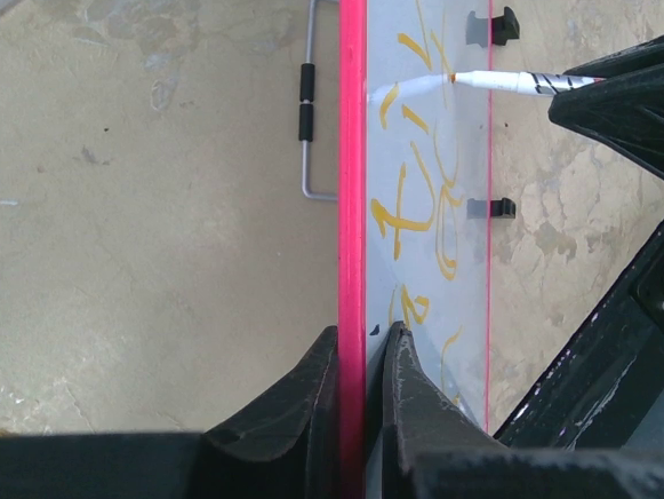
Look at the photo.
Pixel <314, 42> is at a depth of 37.2 cm.
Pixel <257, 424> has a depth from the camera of 7.9 cm.
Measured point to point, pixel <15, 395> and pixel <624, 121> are 37.3 cm apart.
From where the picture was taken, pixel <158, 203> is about 34.6 cm away.
